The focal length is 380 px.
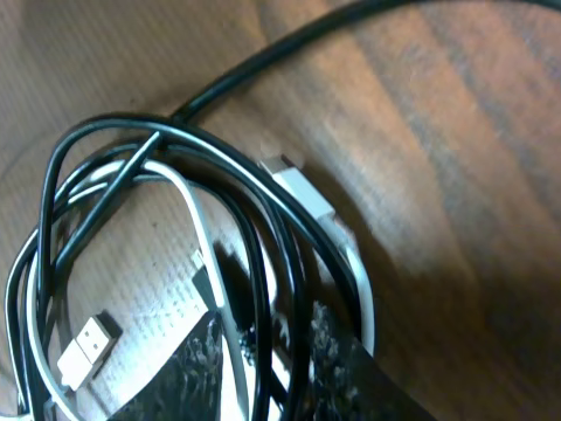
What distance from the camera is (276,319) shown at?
106mm

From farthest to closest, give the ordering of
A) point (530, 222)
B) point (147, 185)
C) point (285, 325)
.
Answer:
point (147, 185)
point (285, 325)
point (530, 222)

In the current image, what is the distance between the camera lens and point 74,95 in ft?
0.45

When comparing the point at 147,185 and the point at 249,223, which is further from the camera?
the point at 147,185

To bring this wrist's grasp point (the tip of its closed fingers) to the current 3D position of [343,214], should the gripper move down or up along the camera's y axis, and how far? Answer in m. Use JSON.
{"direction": "up", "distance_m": 0.033}

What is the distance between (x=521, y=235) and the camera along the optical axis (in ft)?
0.28

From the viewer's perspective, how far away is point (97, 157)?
0.13 meters

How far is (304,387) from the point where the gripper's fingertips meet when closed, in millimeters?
16

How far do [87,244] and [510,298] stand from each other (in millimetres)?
133

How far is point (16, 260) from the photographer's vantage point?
0.14 meters

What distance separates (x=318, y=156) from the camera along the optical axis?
0.335 ft

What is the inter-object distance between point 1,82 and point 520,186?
19.5 centimetres

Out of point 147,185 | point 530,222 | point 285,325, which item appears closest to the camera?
point 530,222

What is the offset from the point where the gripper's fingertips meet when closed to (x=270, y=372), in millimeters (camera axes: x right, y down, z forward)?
(3, 8, 5)

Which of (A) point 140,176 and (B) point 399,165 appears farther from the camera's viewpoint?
(A) point 140,176

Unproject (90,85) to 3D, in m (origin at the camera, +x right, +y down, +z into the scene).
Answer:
(-0.070, -0.046, 0.135)

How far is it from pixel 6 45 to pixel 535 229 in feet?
0.66

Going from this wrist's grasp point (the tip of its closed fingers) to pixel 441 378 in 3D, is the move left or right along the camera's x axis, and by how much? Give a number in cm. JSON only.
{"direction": "right", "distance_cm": 4.4}

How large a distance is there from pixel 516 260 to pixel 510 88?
0.04 metres

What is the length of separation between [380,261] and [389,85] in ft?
0.14

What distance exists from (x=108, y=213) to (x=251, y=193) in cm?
6.0

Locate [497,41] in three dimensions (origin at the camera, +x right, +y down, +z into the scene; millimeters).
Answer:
(47, -37, 86)

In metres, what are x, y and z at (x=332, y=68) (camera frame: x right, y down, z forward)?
(0.013, -0.037, 0.100)

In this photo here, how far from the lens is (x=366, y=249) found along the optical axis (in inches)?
3.86

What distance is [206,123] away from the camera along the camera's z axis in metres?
0.12

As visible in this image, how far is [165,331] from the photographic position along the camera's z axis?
0.406 ft

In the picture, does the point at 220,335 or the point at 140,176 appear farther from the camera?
the point at 140,176
